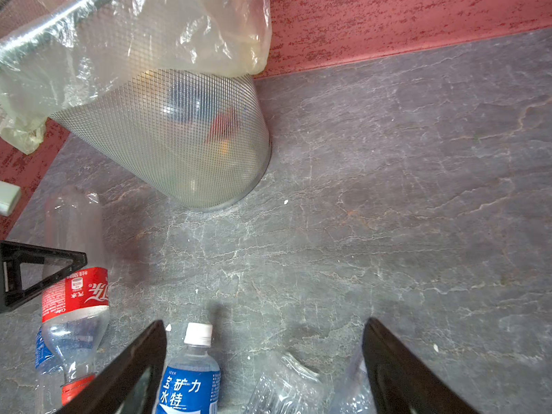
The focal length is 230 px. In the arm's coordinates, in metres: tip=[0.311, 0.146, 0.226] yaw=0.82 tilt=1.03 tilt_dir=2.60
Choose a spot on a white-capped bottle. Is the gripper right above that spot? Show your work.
White-capped bottle: at (192, 375)
Going straight down, the gripper lands at: (319, 340)
Gap right in the picture ≈ -0.126 m
Gap up in the picture ≈ -0.027 m
Picture right, in the arm's axes = (cos(yaw), sin(yaw)) = (cos(0.82), sin(0.82)) = (0.682, 0.731)
Picture up, in the arm's axes = (-sin(yaw), cos(yaw)) = (-0.731, 0.682)
Move = gap right × picture right + gap up × picture up = -0.126 × (0.682, 0.731) + (-0.027) × (-0.731, 0.682) = (-0.066, -0.111) m
Target = tip + move = (0.311, 0.146) + (-0.066, -0.111) = (0.245, 0.035) m
Distance to move = √((-0.066)² + (-0.111)²) = 0.129 m
Lined up (within 0.02 m)? 0.129 ≥ 0.02, so no
